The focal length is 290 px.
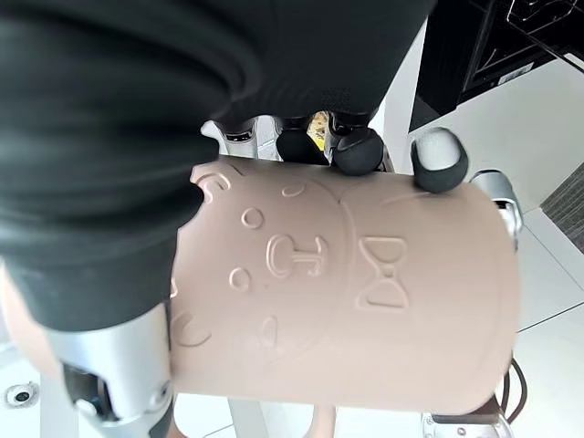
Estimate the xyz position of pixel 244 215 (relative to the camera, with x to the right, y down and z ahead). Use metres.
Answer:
(-0.011, -0.006, 0.094)

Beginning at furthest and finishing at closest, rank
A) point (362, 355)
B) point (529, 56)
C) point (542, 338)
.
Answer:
point (542, 338)
point (529, 56)
point (362, 355)

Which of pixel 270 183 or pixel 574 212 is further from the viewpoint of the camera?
pixel 574 212

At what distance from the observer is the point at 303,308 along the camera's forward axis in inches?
3.33

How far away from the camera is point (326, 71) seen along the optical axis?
7.2cm

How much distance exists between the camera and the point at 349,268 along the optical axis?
8.6 cm

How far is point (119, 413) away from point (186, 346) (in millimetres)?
22

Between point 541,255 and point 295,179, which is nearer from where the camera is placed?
point 295,179

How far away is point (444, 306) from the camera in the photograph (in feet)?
0.296

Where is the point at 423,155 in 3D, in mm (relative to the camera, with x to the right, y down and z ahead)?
(48, -26, 95)

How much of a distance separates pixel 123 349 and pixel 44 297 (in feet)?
0.065

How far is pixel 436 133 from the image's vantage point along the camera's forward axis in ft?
0.308

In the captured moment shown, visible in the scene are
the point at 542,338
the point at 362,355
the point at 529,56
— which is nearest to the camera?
the point at 362,355

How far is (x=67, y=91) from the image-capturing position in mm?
38

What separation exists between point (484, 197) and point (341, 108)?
0.063 metres

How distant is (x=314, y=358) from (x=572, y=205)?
147.5 cm

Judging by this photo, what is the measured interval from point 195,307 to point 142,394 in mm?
24

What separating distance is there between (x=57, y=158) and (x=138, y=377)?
0.053 m

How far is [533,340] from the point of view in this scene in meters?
1.003

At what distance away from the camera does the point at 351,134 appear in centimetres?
9.9

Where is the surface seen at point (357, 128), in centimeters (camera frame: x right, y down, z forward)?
(2.7, -3.6, 9.9)

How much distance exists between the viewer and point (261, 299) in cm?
8.6
